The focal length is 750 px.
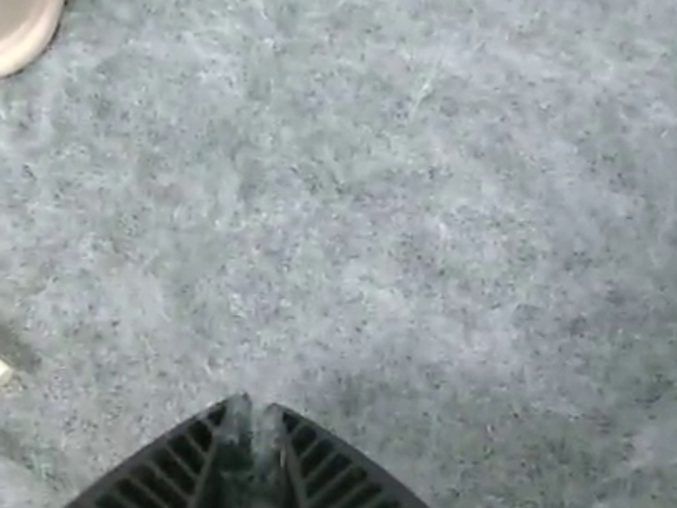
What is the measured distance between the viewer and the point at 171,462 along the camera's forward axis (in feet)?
0.369

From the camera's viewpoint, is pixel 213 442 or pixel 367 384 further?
pixel 367 384

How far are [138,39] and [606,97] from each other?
0.119 m

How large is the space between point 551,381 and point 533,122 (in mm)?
64

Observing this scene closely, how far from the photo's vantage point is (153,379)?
0.531 feet

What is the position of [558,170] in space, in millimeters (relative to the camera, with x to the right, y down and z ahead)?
(52, -20, 181)

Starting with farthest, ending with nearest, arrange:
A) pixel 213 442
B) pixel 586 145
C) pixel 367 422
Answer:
pixel 586 145 → pixel 367 422 → pixel 213 442

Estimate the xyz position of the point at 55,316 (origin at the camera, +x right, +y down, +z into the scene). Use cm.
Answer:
(-6.4, 1.4, 16.8)

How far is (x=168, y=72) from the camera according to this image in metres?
0.193

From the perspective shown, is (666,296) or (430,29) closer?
(666,296)

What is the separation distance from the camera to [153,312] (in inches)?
6.61

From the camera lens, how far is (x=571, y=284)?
0.557 feet

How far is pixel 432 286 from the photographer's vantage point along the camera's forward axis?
0.170m

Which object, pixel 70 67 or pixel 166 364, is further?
pixel 70 67

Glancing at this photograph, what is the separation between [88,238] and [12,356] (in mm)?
32

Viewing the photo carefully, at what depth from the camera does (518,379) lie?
0.161 meters

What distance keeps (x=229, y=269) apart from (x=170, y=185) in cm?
2.7

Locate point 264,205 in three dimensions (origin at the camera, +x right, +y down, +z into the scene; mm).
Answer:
(-18, -12, 178)

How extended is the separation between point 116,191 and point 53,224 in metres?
0.017

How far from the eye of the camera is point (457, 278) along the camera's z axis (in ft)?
0.560

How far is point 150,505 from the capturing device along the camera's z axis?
10.2cm

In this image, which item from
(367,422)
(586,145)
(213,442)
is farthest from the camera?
(586,145)
